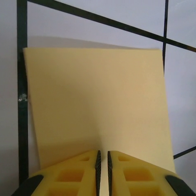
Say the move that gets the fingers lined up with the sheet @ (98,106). left 0.3 centimeters, up 2.7 centimeters
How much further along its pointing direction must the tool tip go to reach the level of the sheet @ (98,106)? about 1.3 centimeters
